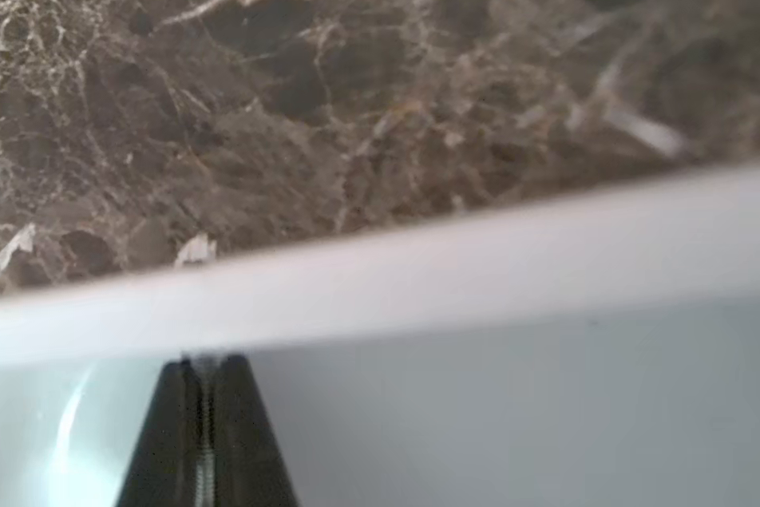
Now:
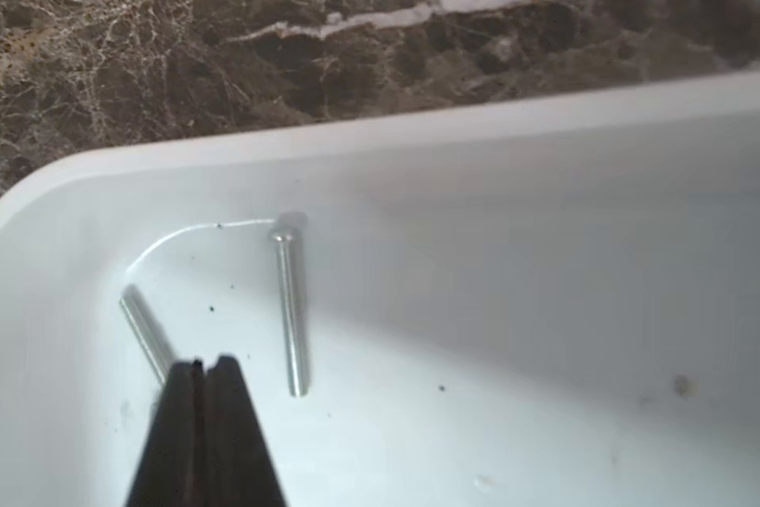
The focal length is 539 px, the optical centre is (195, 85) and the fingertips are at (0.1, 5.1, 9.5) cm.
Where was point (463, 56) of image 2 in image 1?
out of view
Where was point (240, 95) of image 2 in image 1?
[195, 105]
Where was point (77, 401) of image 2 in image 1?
out of view
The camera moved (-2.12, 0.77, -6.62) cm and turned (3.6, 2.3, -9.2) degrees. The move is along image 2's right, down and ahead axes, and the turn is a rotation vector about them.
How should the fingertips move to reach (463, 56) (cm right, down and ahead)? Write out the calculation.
Match in image 1: out of view, so can't triangulate
Depth by eye ≈ 16.0 cm
Right of the camera = (x − centre x) × depth / focal length = (463 − 195) × 16.0 / 539 = 8.0 cm
Down from the camera = (y − centre y) × depth / focal length = (56 − 85) × 16.0 / 539 = -0.9 cm
From the fingertips = (right, down, depth) − fingertips = (8.0, -0.9, 16.0) − (0.1, 5.1, 9.5) = (7.9, -6.0, 6.5) cm
Is that point where the fingertips would close? no
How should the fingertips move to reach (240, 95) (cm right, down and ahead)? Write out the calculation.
Match in image 1: (195, 105)
Lens distortion: small
Corrected for the turn = (195, 105) rotated by (-3.6, -2.3, 9.2) degrees = (167, 137)
Parallax in x = 167 − 240 = -73 px
Pixels from centre = 167 − 195 = -28 px
Depth = (focal length × move right − pixels from centre × move ahead) / parallax = (539 × (-2.12) − (-28) × (-6.62)) / (-73) = (-1142.68 − 185.36) / (-73) = -1328.04 / (-73) = 18.2 cm
Right of the camera = (x − centre x) × depth / focal length = (240 − 195) × 18.2 / 539 = 1.5 cm
Down from the camera = (y − centre y) × depth / focal length = (95 − 85) × 18.2 / 539 = 0.3 cm
From the fingertips = (right, down, depth) − fingertips = (1.5, 0.3, 18.2) − (0.1, 5.1, 9.5) = (1.4, -4.8, 8.7) cm
Is that point where the fingertips would close? no
